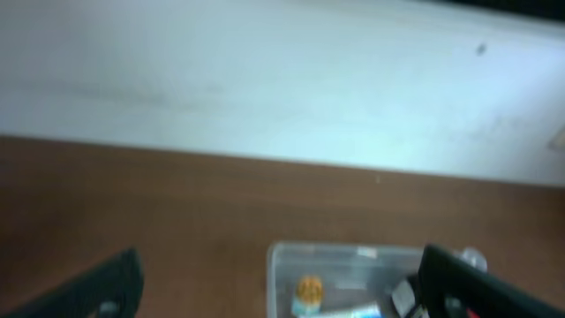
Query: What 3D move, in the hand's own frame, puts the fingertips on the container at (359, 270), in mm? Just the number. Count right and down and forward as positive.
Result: 122, 287, 261
